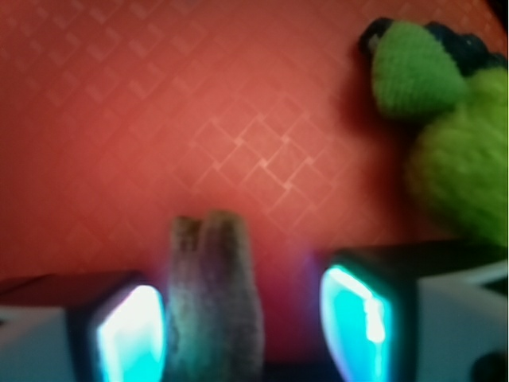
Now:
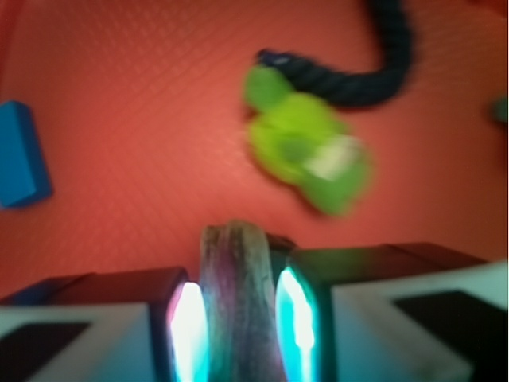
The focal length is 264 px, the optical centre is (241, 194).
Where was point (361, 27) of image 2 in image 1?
out of view
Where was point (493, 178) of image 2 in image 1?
out of view
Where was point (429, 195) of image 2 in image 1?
out of view
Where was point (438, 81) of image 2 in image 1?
out of view
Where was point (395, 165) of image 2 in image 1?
out of view
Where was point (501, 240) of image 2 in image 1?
out of view
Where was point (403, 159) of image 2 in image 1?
out of view
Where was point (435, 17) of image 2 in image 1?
out of view
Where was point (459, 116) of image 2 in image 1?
out of view
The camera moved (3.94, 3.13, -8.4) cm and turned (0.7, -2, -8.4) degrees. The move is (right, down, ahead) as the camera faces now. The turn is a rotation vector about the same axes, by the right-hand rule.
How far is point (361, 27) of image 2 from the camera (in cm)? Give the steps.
Same point in image 1: out of view, so can't triangulate
Depth by eye ≈ 14.1 cm
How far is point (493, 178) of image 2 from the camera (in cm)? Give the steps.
Same point in image 1: out of view, so can't triangulate
Depth by eye ≈ 13.4 cm
